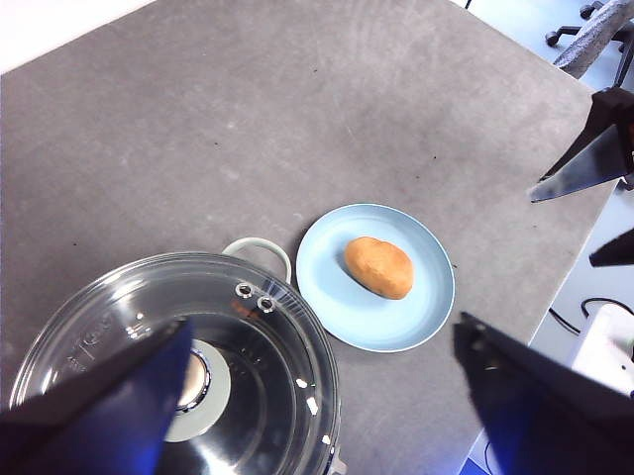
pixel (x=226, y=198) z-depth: 605 mm
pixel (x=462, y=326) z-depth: 111 mm
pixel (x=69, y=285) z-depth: 512 mm
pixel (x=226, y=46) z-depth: 752 mm
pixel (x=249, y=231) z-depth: 586 mm
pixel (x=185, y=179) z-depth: 608 mm
